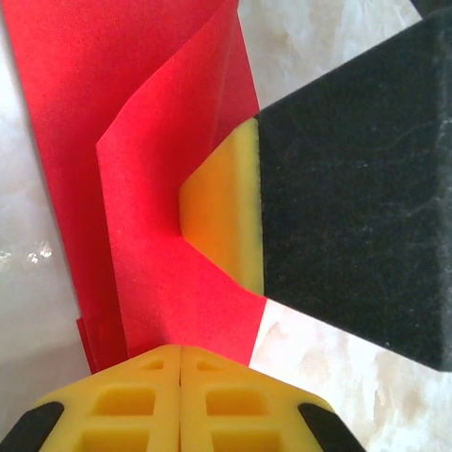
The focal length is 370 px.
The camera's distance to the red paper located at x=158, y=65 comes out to 5 inches.
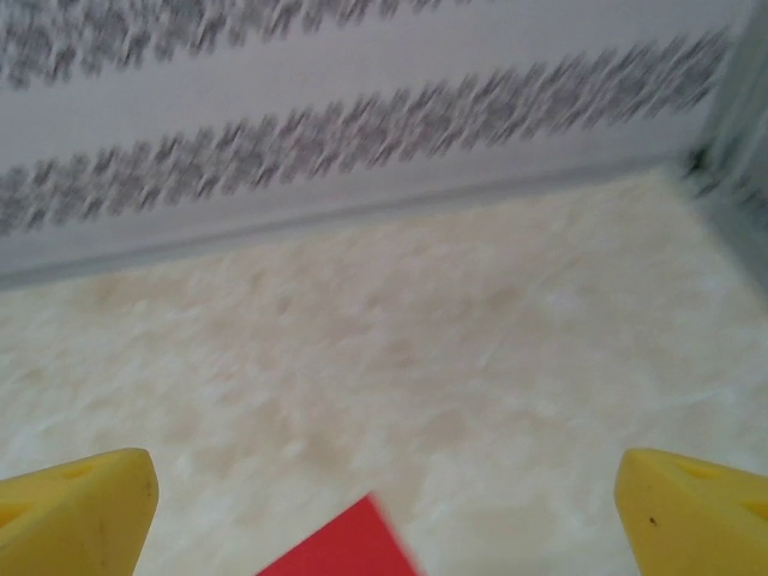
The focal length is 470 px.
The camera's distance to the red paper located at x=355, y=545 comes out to 11 inches.
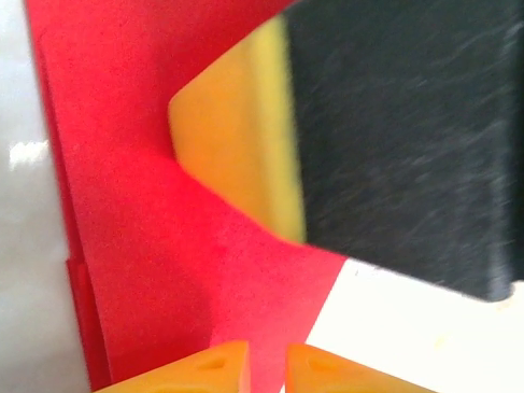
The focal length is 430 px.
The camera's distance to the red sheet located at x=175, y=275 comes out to 4 inches.
